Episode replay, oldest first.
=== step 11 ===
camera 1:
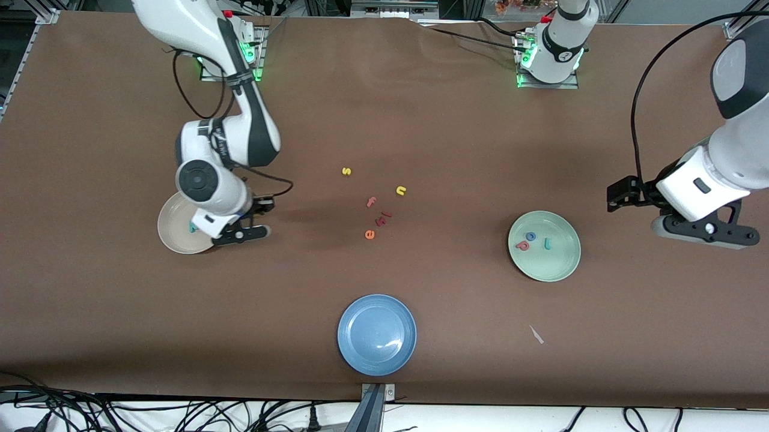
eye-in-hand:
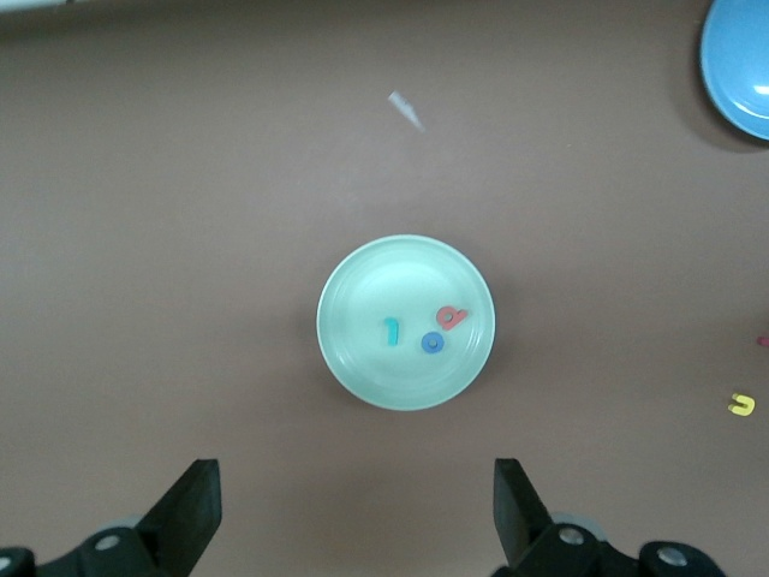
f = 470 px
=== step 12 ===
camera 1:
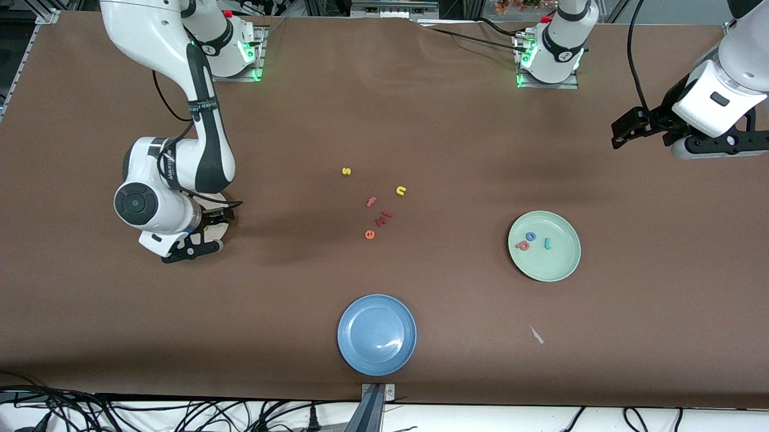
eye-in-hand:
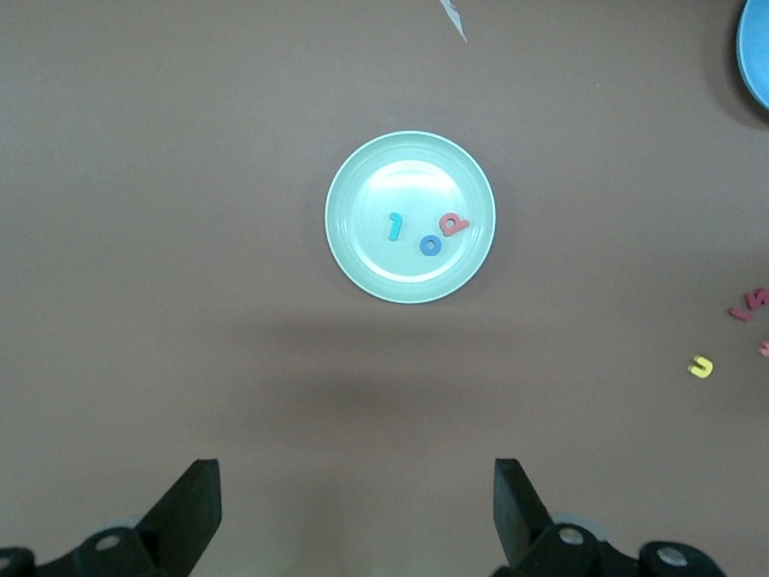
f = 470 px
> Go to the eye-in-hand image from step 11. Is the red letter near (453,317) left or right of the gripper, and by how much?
right 8 cm
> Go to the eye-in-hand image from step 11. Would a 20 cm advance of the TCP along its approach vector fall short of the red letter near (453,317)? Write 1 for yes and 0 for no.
1
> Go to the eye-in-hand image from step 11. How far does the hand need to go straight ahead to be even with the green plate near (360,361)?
about 37 cm
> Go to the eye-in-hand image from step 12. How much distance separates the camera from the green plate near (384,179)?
about 55 cm
